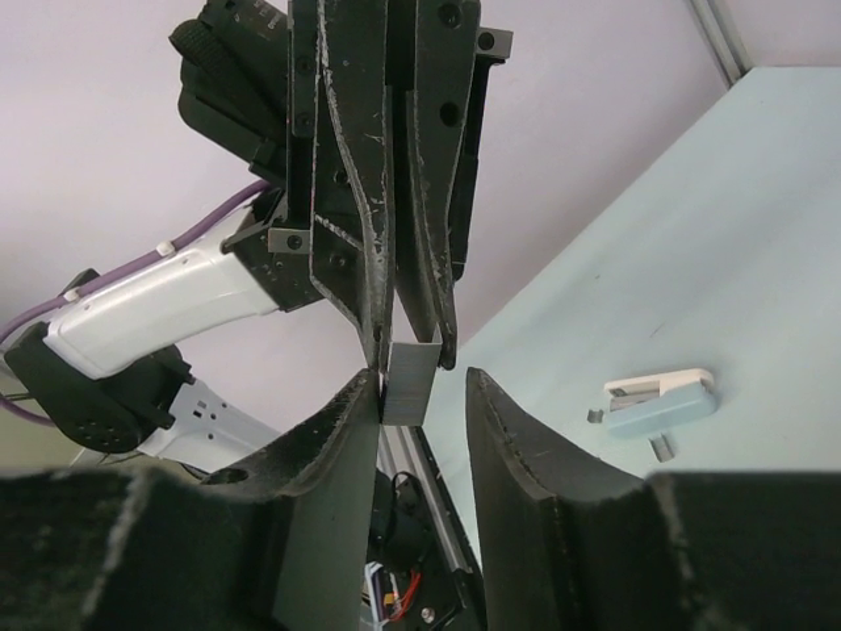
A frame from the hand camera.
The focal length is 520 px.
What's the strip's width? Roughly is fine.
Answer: 12mm
